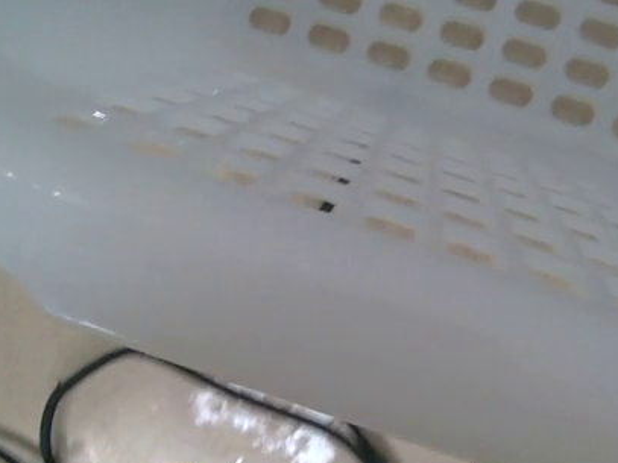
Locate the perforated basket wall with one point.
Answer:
(488, 220)

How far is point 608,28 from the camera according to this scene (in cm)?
14.4

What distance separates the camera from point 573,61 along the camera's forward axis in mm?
146

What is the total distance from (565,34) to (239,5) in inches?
3.18

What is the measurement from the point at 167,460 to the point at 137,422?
1.5cm

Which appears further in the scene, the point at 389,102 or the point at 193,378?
the point at 193,378

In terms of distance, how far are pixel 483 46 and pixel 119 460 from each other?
155mm

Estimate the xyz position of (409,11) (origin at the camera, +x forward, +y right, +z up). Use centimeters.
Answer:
(15.1, 2.5, 5.4)

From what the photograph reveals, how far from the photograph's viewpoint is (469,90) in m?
0.150

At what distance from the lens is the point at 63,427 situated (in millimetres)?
179

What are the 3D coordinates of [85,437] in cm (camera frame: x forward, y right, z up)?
(17.8, -6.8, -6.2)

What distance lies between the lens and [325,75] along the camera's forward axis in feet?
0.505

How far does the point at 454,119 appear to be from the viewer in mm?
149

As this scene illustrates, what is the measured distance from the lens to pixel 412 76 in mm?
152

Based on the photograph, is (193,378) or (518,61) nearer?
(518,61)

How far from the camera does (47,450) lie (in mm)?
178

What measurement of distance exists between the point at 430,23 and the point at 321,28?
2.7 cm
